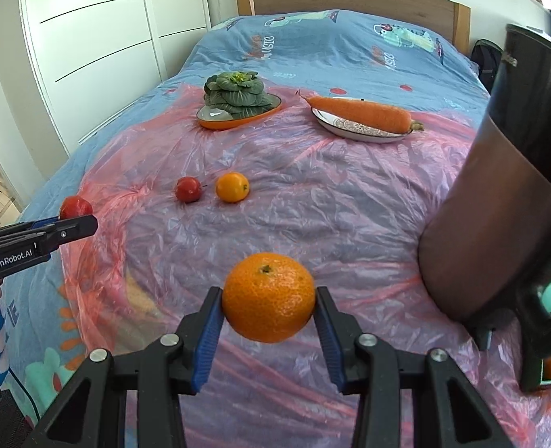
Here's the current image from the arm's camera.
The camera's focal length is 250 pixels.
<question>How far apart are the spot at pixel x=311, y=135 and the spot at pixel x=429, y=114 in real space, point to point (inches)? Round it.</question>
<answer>About 11 inches.</answer>
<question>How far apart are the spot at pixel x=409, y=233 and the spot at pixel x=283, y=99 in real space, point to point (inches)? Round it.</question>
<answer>About 15 inches.</answer>
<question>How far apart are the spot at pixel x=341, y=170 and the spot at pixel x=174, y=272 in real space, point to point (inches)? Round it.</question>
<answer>About 9 inches.</answer>
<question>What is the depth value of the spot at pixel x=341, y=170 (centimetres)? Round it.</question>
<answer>I'd estimate 29 centimetres.</answer>
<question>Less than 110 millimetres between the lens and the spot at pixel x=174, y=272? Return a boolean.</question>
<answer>false</answer>
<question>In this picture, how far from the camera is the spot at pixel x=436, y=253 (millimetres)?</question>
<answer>Approximately 192 millimetres.</answer>
